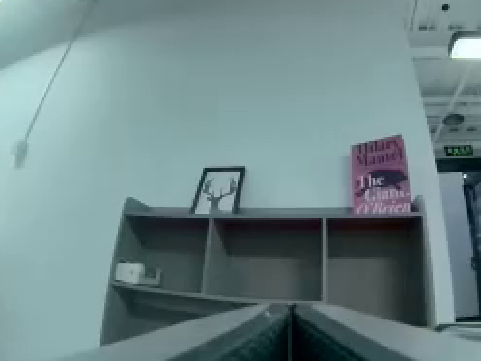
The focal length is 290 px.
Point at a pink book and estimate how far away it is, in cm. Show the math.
Location: (377, 176)
Edge pixels: (351, 176), (407, 174)
Size in the image = sqrt((407 - 351)^2 + (176 - 174)^2) = 56 px
Real size: about 15.9 cm
Depth = focal length * real size / size in the image = 290 * 15.9 / 56 = 82.3 cm
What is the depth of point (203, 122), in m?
1.102
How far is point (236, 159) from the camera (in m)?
0.997
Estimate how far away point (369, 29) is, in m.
1.161
